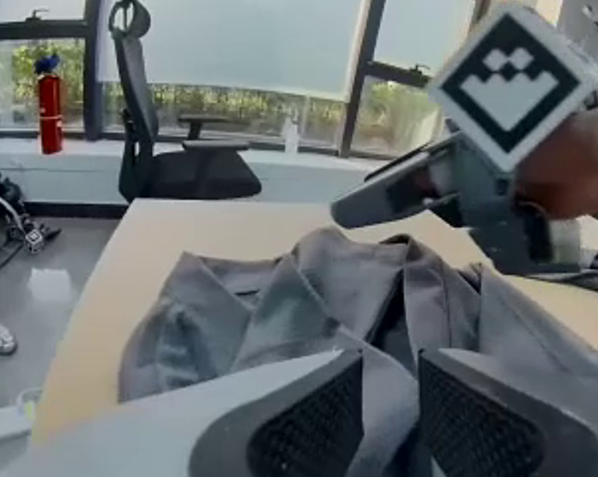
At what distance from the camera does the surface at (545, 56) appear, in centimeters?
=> 8.9
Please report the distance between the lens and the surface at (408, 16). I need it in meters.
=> 1.638
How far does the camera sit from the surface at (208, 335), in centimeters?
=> 20.7
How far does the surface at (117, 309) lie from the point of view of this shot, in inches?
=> 9.1
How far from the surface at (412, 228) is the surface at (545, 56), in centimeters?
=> 31.8
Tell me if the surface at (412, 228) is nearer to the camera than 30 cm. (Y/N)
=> N
